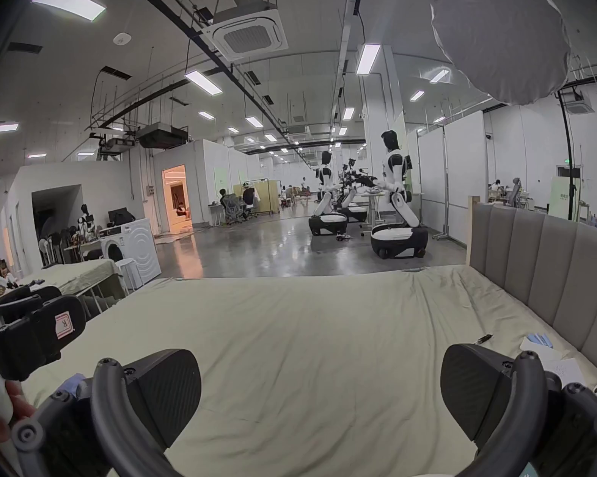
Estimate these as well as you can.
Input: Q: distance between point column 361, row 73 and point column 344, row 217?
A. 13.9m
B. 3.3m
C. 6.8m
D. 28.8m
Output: B
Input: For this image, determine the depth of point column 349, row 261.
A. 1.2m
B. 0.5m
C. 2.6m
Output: C
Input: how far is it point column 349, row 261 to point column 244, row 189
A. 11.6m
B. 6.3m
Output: B
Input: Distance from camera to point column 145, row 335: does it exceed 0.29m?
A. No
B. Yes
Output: B
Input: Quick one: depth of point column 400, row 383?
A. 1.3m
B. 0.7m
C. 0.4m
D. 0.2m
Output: C
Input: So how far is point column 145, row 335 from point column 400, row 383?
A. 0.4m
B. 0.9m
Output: B
